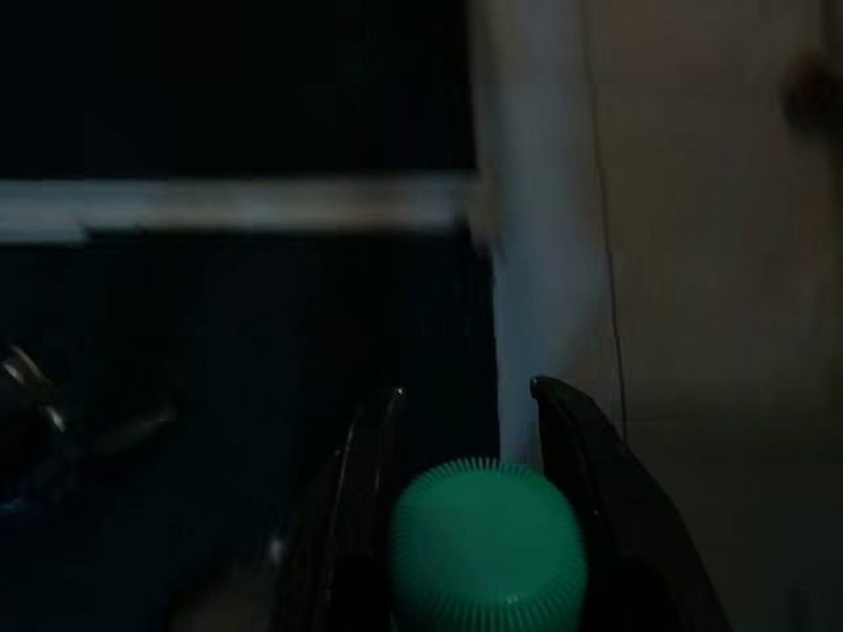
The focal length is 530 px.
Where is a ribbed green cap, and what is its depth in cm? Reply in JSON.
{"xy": [488, 549], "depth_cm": 6.6}
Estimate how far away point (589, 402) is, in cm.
9.8
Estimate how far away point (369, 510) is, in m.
0.071
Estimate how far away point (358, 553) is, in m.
0.066
